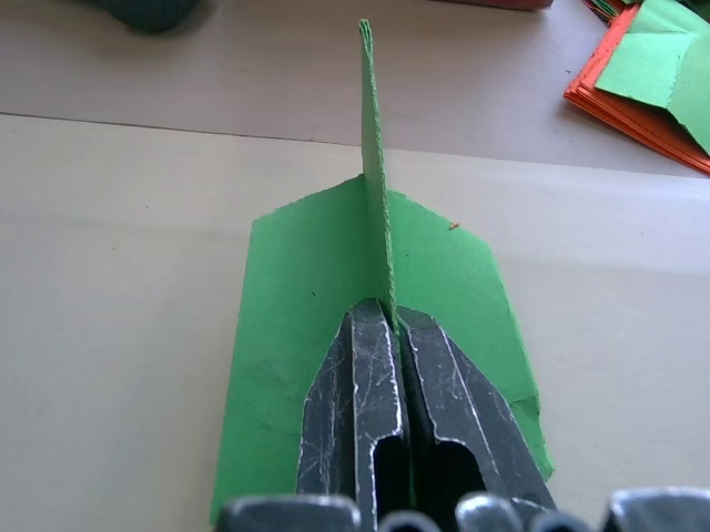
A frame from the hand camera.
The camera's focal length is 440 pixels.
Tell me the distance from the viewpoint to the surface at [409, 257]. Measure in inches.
Roughly 5.1 in from the viewpoint.
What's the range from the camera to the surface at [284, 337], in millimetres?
That's 108 mm.
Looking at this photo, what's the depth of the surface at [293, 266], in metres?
0.122 m or so.
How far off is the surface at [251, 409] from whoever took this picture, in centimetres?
Roughly 10.1 cm from the viewpoint.
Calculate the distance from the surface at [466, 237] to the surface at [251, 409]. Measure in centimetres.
~7.8 cm
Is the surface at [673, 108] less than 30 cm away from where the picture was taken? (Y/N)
Y.
